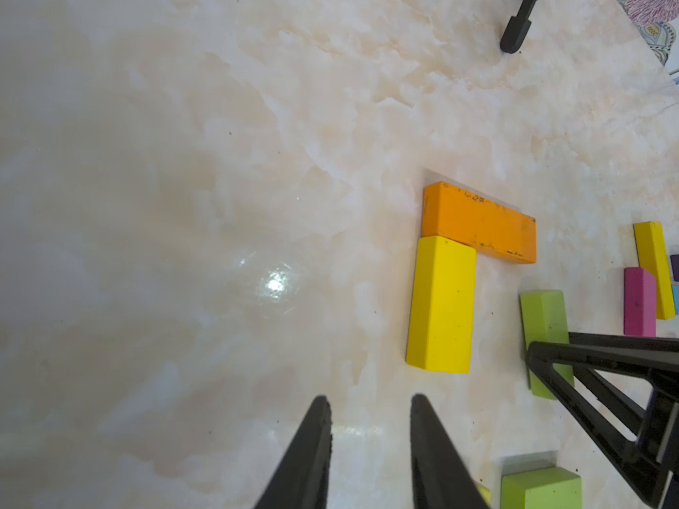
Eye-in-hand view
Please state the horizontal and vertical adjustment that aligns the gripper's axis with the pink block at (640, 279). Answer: 24.5 centimeters to the right and 8.3 centimeters down
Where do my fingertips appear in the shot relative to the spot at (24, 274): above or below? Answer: below
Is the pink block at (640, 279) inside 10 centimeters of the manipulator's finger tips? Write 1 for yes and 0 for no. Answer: 0
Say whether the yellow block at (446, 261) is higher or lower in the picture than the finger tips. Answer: higher
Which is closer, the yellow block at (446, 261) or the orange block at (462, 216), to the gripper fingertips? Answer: the yellow block
